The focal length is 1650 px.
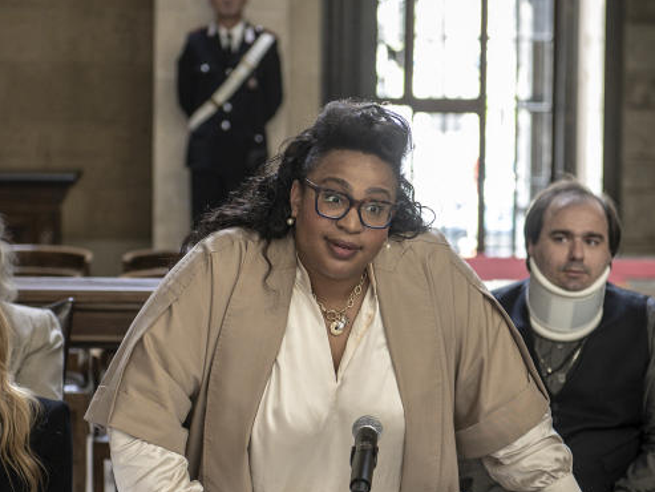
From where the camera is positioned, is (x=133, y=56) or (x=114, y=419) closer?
(x=114, y=419)

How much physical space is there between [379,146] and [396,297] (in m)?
0.27

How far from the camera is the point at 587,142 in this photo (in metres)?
13.3

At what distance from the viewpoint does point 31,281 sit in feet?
15.4

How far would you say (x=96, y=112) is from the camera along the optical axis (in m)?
11.5

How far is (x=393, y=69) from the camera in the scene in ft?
44.4

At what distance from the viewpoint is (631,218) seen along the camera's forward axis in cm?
1319

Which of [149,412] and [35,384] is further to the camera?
[35,384]

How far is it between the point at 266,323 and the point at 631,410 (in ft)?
4.74

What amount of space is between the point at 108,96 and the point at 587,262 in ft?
26.3

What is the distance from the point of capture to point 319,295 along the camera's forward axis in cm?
284

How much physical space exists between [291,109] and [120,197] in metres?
1.65

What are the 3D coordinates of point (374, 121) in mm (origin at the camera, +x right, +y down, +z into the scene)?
(77, -206, 2737)

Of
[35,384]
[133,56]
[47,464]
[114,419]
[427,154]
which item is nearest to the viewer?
[114,419]

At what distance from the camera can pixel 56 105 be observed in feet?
37.7

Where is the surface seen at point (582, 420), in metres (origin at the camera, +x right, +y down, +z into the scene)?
(0.60, 0.41, 3.88)

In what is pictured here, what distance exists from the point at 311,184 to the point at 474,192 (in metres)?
11.1

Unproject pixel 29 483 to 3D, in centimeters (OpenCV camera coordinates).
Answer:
(-59, 47, 323)

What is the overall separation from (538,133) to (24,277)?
892cm

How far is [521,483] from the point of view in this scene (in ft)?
9.38

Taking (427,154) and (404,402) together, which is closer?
(404,402)

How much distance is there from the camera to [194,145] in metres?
9.75

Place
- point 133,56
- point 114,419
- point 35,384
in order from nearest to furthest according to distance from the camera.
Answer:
point 114,419 → point 35,384 → point 133,56
